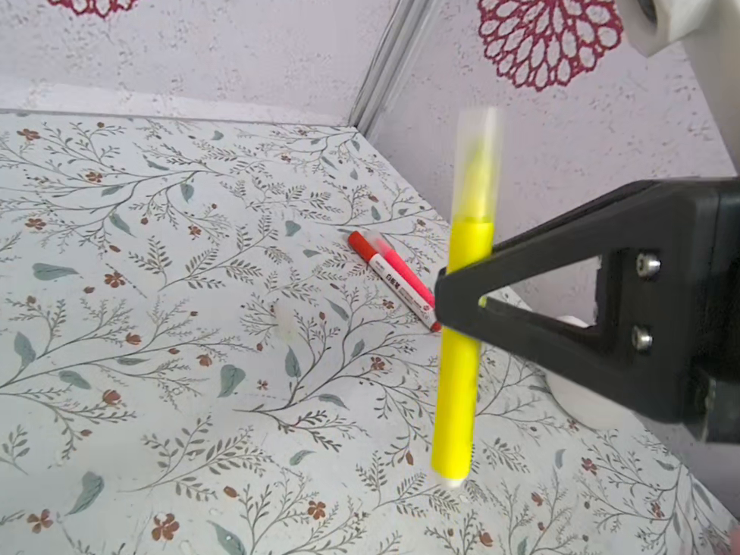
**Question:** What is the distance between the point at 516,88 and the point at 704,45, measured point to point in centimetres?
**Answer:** Roughly 61.2 cm in a straight line.

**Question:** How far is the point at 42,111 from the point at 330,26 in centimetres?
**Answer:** Around 40.0 cm.

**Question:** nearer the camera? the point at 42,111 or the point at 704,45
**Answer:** Closer: the point at 704,45

